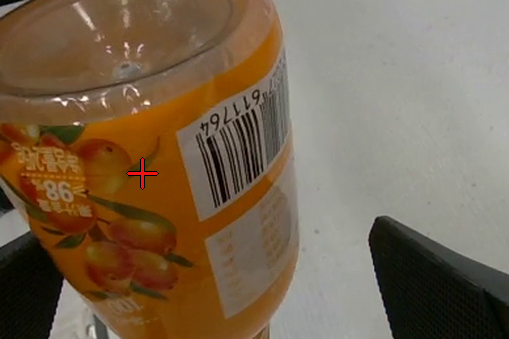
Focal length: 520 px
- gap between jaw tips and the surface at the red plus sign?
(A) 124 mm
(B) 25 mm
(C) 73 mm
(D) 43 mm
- (C)
